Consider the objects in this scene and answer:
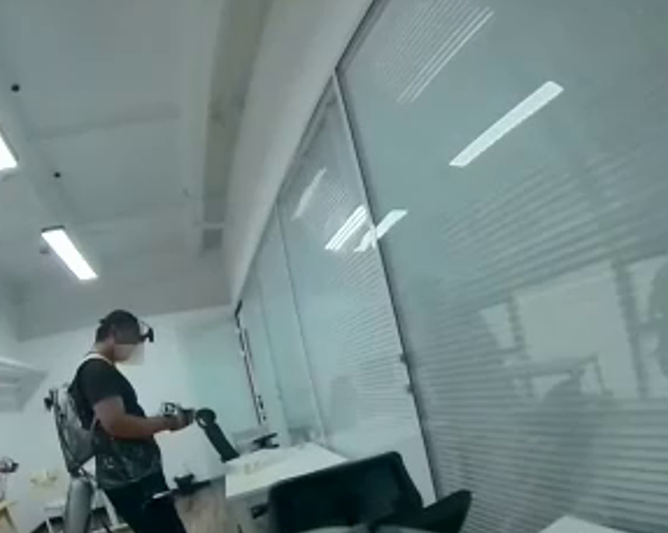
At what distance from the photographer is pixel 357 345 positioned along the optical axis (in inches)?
55.01

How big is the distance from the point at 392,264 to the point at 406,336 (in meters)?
0.236

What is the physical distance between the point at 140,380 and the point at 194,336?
88.3 cm

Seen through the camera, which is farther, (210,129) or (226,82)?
(210,129)

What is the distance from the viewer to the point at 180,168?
3459mm

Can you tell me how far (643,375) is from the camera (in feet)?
1.389

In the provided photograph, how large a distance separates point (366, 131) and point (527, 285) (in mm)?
801

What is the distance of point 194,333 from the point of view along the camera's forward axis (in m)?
4.423

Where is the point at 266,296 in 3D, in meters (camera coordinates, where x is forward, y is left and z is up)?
(2.847, 0.546, -0.234)

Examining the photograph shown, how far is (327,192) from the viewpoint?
1555 millimetres

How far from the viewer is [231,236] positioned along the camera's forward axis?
4.004 metres

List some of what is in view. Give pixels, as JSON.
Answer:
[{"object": "standing person", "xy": [122, 434]}]

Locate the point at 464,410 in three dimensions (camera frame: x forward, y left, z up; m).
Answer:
(0.836, -0.346, -0.377)

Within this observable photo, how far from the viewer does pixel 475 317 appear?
79.4cm

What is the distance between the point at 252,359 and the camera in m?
4.038

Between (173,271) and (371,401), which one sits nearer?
(371,401)

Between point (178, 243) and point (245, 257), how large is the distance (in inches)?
72.04

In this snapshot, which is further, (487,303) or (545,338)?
(487,303)
